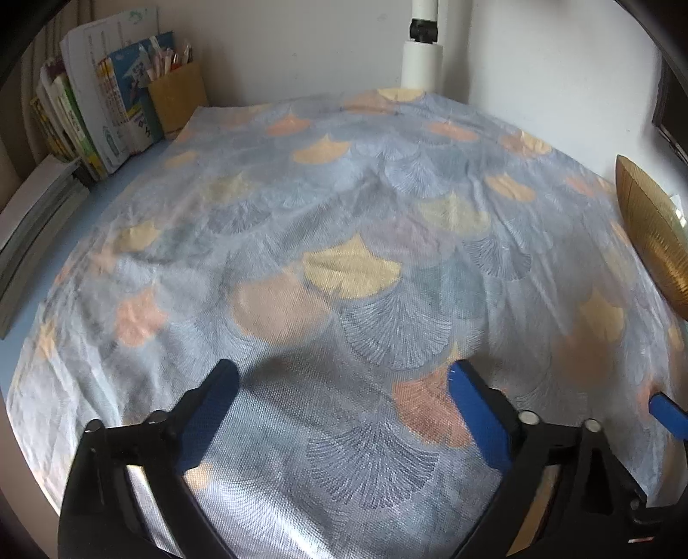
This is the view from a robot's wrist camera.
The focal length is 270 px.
From the viewpoint of this photo, the patterned tablecloth at (344, 224) is 17.1 centimetres away.
Measured from the camera, the point at (152, 402) is 10.4 centimetres away.
Of the brown holder at (176, 99) and the point at (428, 412), the camera is closer to the point at (428, 412).
Measured from the camera, the farther of the point at (328, 228) and the point at (387, 388) is the point at (328, 228).
By my estimate, the point at (354, 299) is 13.8 centimetres from the camera.
Seen from the camera, the point at (349, 267) lies at a depth of 15.0 centimetres.
